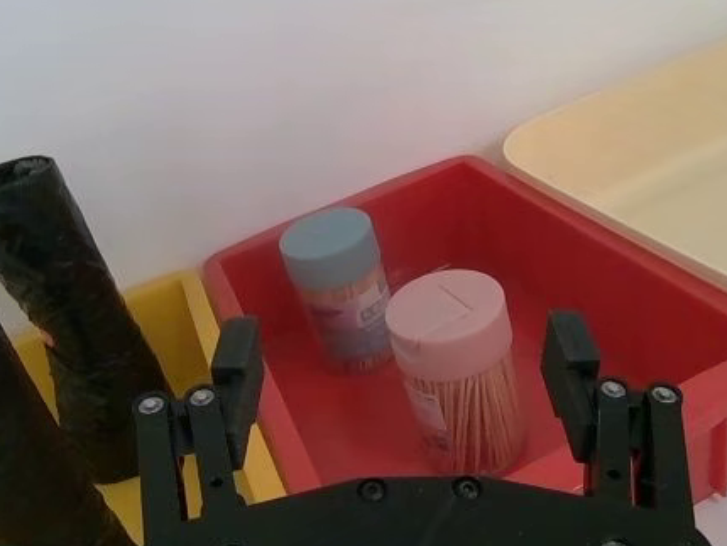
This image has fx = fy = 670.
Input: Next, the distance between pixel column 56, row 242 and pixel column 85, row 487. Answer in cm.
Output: 10.8 cm
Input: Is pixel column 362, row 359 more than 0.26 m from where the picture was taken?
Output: yes
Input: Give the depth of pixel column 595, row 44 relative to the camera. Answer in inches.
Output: 17.9 in
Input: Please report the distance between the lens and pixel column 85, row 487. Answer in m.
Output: 0.240 m
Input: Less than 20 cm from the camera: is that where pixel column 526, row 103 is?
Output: no
